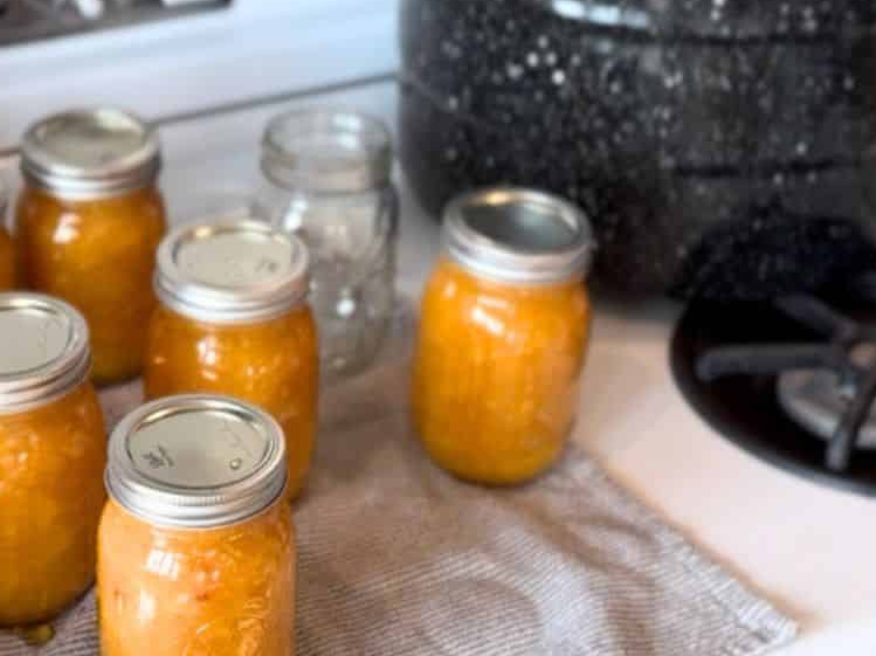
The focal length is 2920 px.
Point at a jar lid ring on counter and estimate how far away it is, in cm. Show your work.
Location: (197, 462)
Edges: (108, 464), (287, 458)
Apparent size = √((287 - 108)² + (464 - 458)²) = 179 px
Physical size ≈ 7.5 cm
Distance from the camera = focal length · physical size / apparent size = 2920 · 7.5 / 179 = 122.3 cm
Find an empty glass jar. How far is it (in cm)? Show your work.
Location: (338, 223)
Edges: (316, 108), (364, 366)
Apparent size = √((364 - 316)² + (366 - 108)²) = 262 px
Physical size ≈ 13.7 cm
Distance from the camera = focal length · physical size / apparent size = 2920 · 13.7 / 262 = 152.7 cm
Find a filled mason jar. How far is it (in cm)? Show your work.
Location: (9, 457)
Edges: (7, 295), (13, 623)
Apparent size = √((13 - 7)² + (623 - 295)²) = 328 px
Physical size ≈ 14.4 cm
Distance from the camera = focal length · physical size / apparent size = 2920 · 14.4 / 328 = 128.2 cm
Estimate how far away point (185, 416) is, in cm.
125.2
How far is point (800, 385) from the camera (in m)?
1.472
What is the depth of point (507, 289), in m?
1.381
